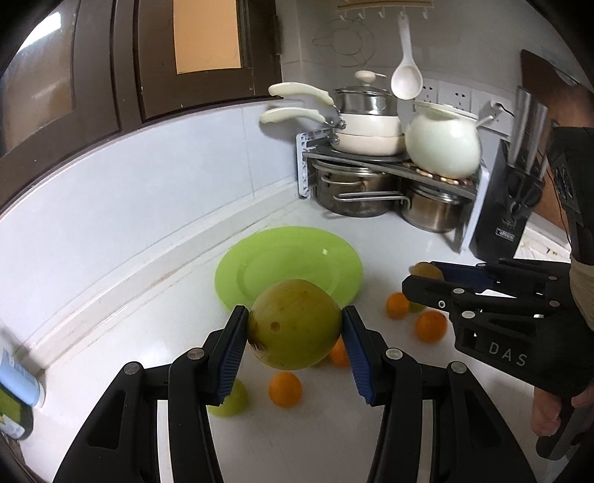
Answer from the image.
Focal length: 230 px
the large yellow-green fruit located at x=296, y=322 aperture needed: 1.8in
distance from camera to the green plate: 15.3in
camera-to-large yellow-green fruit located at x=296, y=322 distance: 3.9in
